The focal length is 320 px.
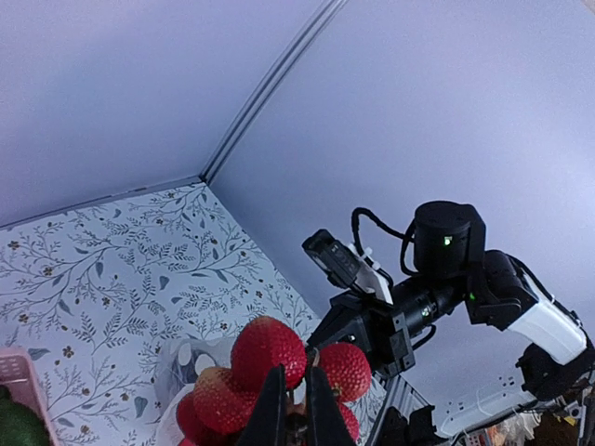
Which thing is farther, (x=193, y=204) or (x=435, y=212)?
(x=193, y=204)

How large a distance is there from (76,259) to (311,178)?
1.672 feet

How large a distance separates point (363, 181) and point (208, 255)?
1.178ft

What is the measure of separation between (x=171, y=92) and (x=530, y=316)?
0.63m

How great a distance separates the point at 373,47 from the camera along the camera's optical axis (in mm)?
584

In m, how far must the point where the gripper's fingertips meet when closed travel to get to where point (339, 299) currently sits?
0.23

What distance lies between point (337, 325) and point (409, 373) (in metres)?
0.61

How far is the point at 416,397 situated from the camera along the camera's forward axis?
718 millimetres

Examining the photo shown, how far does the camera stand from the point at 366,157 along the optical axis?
0.65 m

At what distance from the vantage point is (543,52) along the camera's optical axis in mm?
431

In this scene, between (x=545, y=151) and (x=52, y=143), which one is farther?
(x=545, y=151)

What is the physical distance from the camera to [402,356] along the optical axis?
0.825 ft

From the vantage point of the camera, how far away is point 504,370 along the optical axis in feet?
2.01

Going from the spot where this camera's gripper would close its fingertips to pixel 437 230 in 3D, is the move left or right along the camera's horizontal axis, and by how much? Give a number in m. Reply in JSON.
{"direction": "right", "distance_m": 0.128}

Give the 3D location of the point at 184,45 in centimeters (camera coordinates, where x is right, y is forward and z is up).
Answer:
(-17.6, 43.4, 27.8)

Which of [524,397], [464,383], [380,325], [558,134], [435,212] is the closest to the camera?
[380,325]

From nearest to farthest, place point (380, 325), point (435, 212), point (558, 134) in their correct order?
point (380, 325), point (435, 212), point (558, 134)

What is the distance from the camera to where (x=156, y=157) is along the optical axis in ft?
2.02

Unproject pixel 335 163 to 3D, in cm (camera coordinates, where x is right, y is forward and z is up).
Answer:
(8.8, 68.0, 11.9)

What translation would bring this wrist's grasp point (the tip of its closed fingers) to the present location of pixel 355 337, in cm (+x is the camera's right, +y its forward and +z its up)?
(5.5, 17.5, -5.6)

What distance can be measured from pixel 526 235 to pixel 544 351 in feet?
0.82

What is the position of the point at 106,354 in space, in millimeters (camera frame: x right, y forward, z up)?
(-269, 370, -194)

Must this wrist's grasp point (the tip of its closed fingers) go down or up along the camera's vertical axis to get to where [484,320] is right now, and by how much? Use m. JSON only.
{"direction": "down", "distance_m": 0.054}

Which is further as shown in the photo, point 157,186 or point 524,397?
point 157,186

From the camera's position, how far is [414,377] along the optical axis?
28.69 inches

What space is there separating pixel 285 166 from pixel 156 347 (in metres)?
0.48

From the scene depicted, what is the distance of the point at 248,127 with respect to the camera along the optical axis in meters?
0.76
